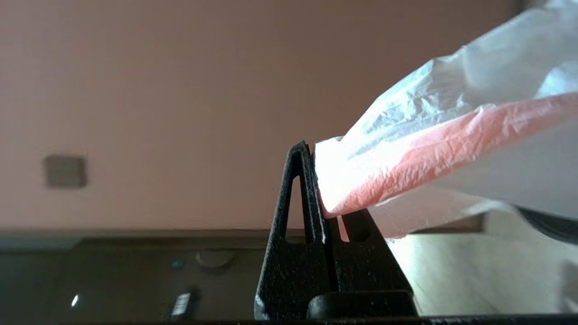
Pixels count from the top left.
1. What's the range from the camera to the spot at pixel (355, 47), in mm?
Approx. 827 mm
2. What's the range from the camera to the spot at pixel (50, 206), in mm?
Approx. 793 mm
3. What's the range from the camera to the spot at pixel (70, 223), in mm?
Approx. 809 mm
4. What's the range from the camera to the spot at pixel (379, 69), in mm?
Approx. 850 mm
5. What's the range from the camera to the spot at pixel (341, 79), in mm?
Approx. 839 mm
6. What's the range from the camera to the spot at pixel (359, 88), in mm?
Approx. 852 mm
